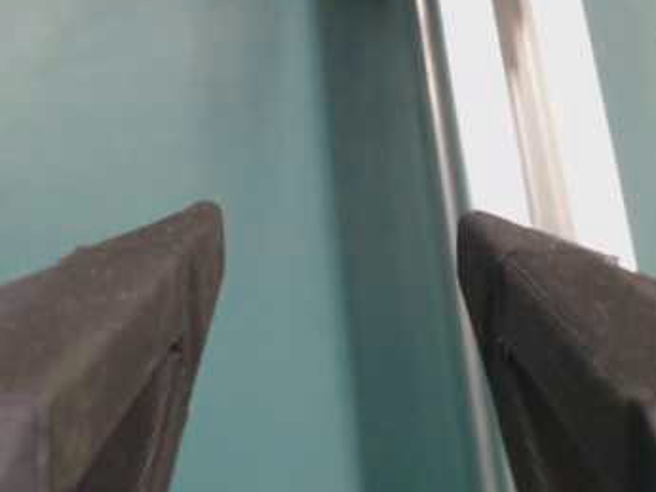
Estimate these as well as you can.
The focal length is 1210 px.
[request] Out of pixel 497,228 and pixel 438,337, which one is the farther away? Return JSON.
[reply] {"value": "pixel 438,337"}
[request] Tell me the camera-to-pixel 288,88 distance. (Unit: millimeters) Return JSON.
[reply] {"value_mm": 265}
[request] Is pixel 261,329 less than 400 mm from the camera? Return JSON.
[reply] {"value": true}
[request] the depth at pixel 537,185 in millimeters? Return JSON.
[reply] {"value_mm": 235}
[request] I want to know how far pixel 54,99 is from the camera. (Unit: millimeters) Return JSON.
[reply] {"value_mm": 259}
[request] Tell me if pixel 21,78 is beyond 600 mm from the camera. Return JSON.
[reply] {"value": false}
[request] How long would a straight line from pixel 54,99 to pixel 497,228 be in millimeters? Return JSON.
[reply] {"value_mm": 149}
